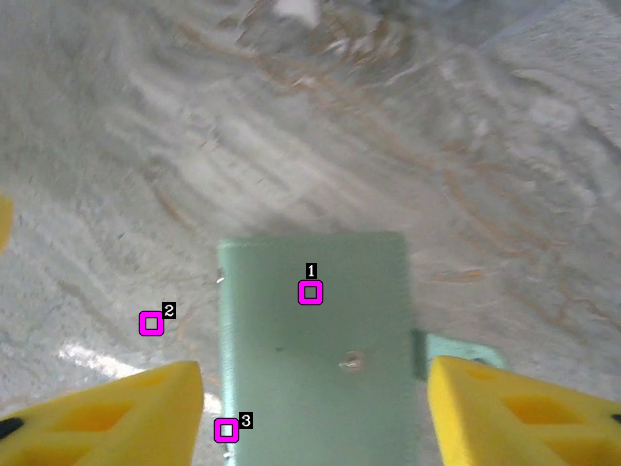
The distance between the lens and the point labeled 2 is 0.170 m.
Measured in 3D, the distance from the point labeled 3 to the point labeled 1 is 0.066 m.
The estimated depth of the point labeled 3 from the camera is 0.153 m.
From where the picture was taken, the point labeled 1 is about 0.151 m away.
